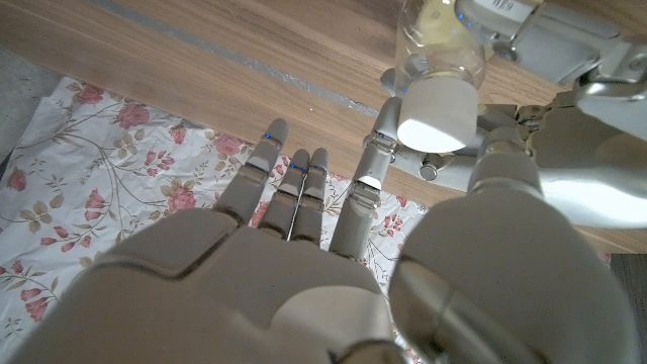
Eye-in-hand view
Along the viewing axis, point (150, 70) lies beyond point (314, 32) by 13 cm.
From point (322, 87) to point (120, 163) it is 47 cm.
From the viewpoint of this photo, point (145, 188) is 48 cm away.
